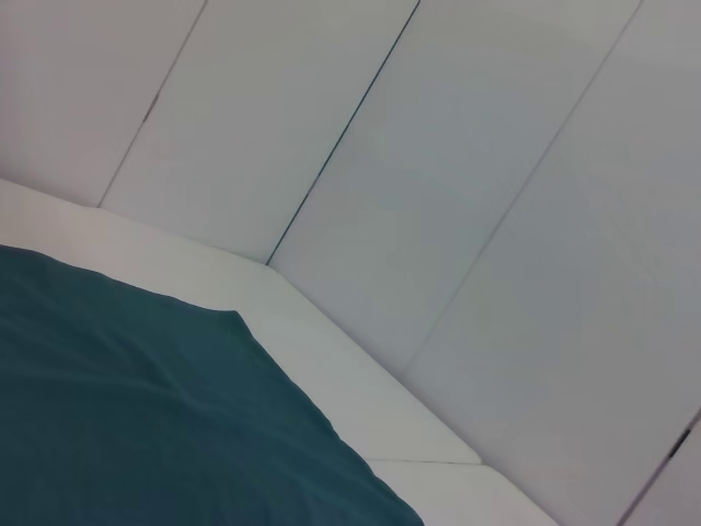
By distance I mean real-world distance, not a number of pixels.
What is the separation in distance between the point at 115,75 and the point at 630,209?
704 millimetres

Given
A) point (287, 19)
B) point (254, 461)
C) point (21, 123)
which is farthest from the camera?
point (287, 19)

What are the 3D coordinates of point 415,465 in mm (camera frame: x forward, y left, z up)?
(783, -84, -232)

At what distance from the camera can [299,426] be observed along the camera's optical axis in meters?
0.694

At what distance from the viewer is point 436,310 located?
1057mm

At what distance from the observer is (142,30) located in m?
0.880

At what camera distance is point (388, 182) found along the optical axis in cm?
116.3

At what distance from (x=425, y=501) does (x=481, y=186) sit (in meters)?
0.520

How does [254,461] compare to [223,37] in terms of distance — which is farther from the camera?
[223,37]

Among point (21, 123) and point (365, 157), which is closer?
point (21, 123)

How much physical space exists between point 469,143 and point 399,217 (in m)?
0.169

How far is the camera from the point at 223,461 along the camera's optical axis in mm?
551

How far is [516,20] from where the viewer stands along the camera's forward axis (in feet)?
3.457

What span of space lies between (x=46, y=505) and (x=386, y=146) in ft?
2.941

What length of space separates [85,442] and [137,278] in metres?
0.372

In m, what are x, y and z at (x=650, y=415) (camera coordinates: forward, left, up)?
(0.829, -0.377, -0.184)

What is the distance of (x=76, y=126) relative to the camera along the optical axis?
0.884m

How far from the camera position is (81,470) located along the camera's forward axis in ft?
1.453

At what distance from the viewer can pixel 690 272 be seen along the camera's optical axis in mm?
838

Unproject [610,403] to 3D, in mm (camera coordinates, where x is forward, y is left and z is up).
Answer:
(862, -342, -176)

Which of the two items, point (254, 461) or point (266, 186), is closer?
point (254, 461)

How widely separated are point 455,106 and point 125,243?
22.33 inches

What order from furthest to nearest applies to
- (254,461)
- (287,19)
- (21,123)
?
(287,19)
(21,123)
(254,461)
